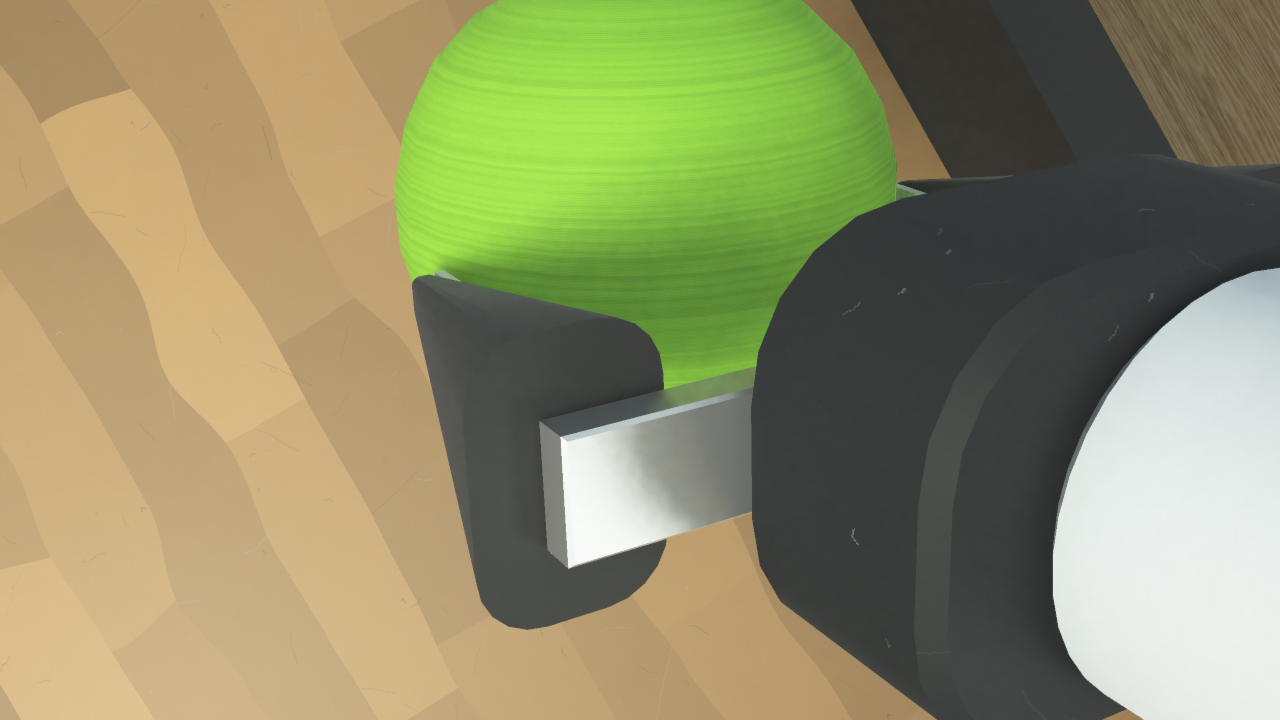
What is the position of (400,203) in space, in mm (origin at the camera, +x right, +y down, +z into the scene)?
(-38, -25, 241)

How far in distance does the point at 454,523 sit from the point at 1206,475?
357mm

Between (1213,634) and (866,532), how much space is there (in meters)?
0.034

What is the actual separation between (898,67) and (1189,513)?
34.2 centimetres

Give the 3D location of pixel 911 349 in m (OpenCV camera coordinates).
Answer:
(0.026, -0.001, 0.146)

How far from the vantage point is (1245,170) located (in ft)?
0.692

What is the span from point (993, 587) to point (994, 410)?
19mm

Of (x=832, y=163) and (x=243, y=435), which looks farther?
(x=243, y=435)

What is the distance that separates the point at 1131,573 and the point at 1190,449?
0.041 ft

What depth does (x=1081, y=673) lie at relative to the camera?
0.523 ft

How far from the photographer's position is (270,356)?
1.547 ft

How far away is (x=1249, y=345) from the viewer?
0.138m

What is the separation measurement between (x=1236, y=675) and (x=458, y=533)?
0.359m

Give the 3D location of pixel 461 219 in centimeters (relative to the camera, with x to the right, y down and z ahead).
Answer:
(-2.6, -2.0, 22.4)

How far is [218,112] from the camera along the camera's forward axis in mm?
471

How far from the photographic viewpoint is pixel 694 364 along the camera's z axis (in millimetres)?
224

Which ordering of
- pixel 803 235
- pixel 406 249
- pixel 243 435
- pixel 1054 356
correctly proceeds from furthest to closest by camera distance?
pixel 243 435 > pixel 406 249 > pixel 803 235 > pixel 1054 356

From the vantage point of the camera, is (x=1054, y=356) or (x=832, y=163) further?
(x=832, y=163)

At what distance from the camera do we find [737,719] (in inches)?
18.59

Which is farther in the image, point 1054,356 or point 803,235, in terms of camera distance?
point 803,235

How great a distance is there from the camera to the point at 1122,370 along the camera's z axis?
0.481 ft

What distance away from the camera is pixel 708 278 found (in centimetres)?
21.7

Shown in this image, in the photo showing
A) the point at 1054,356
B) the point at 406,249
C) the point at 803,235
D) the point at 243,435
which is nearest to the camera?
the point at 1054,356
